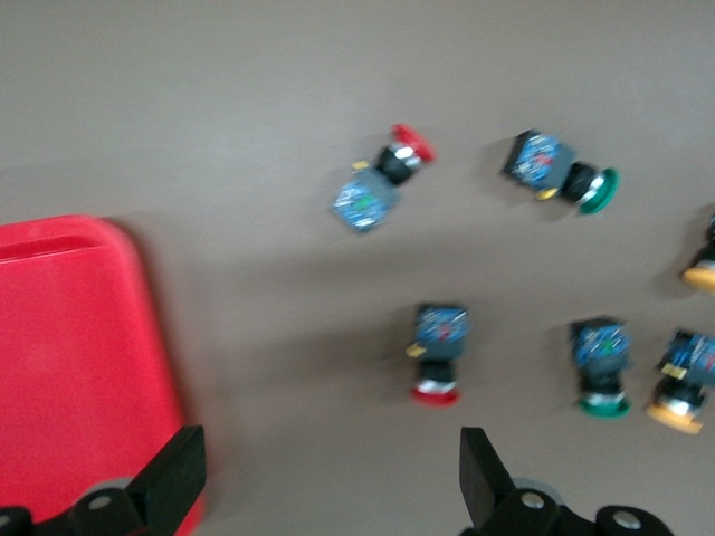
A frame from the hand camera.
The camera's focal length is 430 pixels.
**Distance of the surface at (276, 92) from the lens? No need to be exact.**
318 mm

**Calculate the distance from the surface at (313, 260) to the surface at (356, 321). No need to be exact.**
60 mm

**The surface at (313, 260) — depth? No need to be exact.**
340 mm

